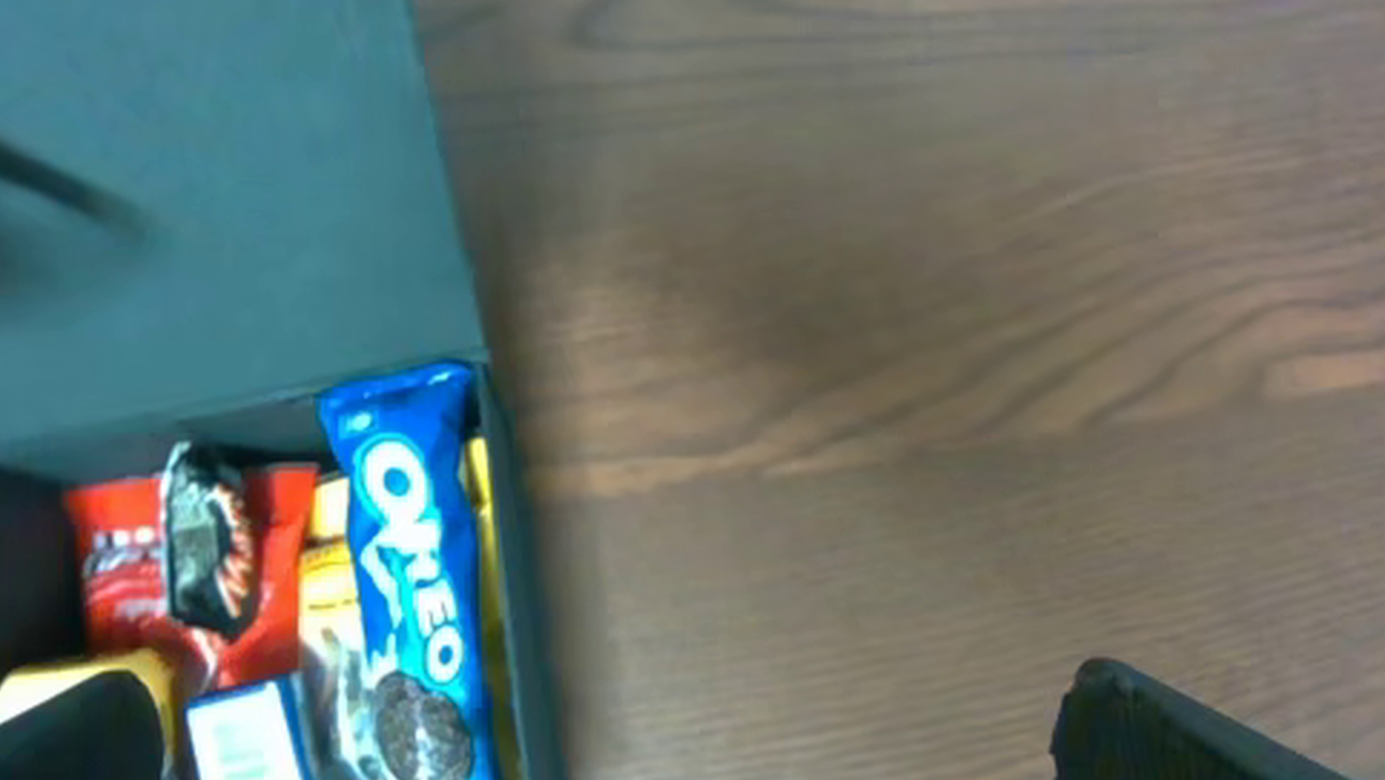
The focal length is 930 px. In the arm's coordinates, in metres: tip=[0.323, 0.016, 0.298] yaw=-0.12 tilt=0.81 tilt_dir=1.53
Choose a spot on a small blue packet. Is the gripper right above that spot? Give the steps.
Small blue packet: pixel (394, 417)
Where the gripper would land: (663, 755)
Gap right in the image ≈ -0.096 m
Gap up in the image ≈ 0.115 m
Image right, in the arm's axes = (cos(yaw), sin(yaw)) = (cos(-0.12), sin(-0.12)) = (0.993, -0.120)
Image up, in the arm's axes = (-sin(yaw), cos(yaw)) = (0.120, 0.993)
Move = gap right × image right + gap up × image up = -0.096 × (0.993, -0.120) + 0.115 × (0.120, 0.993) = (-0.082, 0.126) m
Goal = tip + move = (0.323, 0.016) + (-0.082, 0.126) = (0.241, 0.142) m
Length of the move = √((-0.082)² + 0.126²) = 0.150 m
Lined up (within 0.02 m)? 0.150 ≥ 0.02, so no
